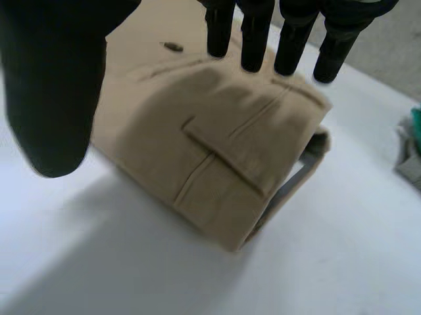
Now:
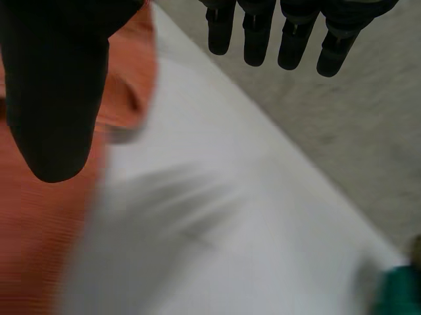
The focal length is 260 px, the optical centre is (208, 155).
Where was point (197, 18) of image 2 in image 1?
out of view
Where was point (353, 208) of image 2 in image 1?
[362, 74]
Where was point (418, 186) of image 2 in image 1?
out of view
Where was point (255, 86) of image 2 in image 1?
out of view
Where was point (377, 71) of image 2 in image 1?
out of view
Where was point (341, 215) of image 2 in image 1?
[351, 81]
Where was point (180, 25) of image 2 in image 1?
out of view
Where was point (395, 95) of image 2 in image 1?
out of view
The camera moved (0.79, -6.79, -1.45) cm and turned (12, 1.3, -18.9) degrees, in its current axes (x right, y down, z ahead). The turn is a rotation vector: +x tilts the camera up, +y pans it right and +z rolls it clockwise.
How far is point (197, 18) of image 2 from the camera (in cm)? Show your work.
Match in image 1: out of view, so can't triangulate
Depth by eye ≈ 81.4 cm
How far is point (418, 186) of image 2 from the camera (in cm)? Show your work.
Match in image 1: out of view, so can't triangulate
Depth by eye ≈ 55.8 cm
